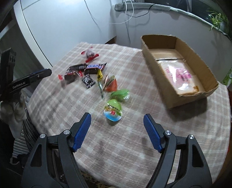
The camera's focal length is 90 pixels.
Please work out how wide the black patterned packet @ 88,81 is. Use inches. 1.0 inches
camera to the red-ended packet @ 90,55 distance pls
Use inches. 11.8 inches
